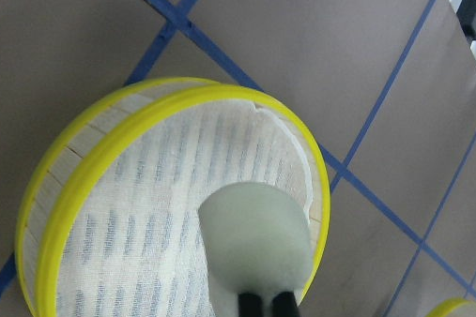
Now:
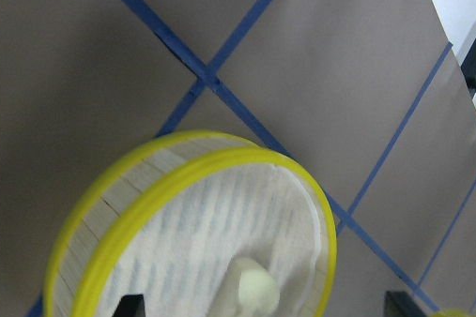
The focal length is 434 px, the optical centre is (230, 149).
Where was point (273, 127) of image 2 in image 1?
[254, 72]
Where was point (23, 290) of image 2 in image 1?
out of view
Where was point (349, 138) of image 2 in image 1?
[338, 85]
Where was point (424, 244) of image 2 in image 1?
[427, 197]
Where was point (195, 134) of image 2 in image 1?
[168, 79]
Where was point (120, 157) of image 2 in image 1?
[88, 105]
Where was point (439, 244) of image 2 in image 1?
[443, 197]
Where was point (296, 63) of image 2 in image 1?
[274, 3]
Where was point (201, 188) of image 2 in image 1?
[177, 133]
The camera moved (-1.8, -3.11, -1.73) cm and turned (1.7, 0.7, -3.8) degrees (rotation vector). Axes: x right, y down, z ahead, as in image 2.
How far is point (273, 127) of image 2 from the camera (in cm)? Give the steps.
Same point in image 1: (254, 72)
Lens distortion: small
Corrected for the turn = (254, 72) rotated by (-1.7, -0.7, 3.8) degrees = (253, 87)
Disparity in y = 87 − 127 = -40 px
Pixels from centre = 87 − 149 = -62 px
Depth = (focal length × move down − pixels from centre × move ahead) / disparity = (434 × (-3.11) − (-62) × (-1.73)) / (-40) = (-1349.74 − 107.26) / (-40) = -1457 / (-40) = 36.4 cm
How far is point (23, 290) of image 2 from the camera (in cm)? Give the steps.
Same point in image 1: out of view, so can't triangulate
Depth by eye ≈ 27.8 cm
